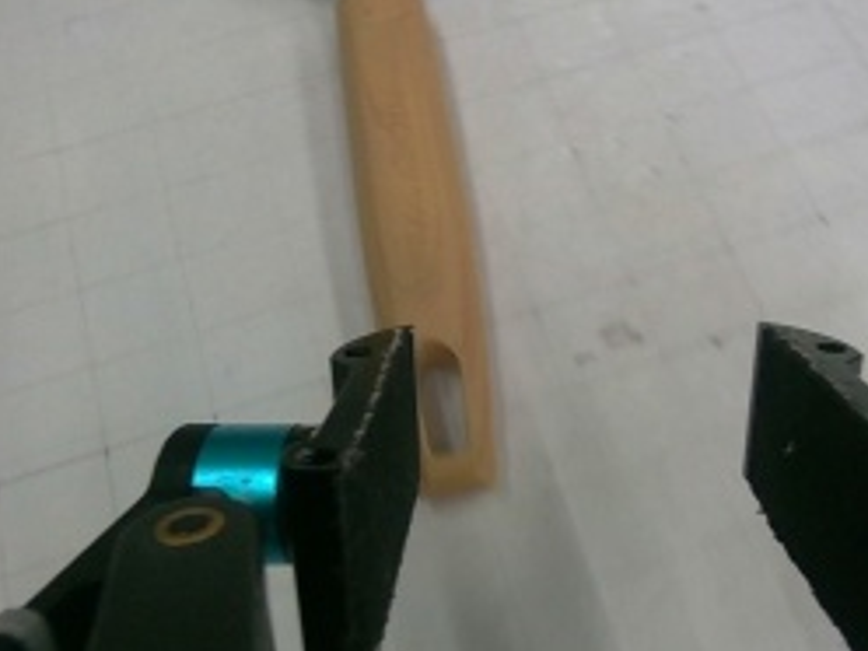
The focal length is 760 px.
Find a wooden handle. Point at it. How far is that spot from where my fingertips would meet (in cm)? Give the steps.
Where the fingertips would meet: at (566, 400), depth ~ 11.2 cm
Wooden handle: at (414, 215), depth ~ 15.8 cm
Forward = object depth - fingertip depth = 15.8 - 11.2 = 4.6 cm
Right of the fingertips ~ -2.8 cm
Down from the fingertips ~ -3.6 cm
Distance = sqrt(forward**2 + right**2 + down**2) = sqrt(4.6**2 + (-2.8)**2 + (-3.6)**2) = 6.5 cm
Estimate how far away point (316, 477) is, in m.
0.070
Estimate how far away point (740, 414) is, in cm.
15.9
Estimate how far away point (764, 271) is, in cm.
17.1
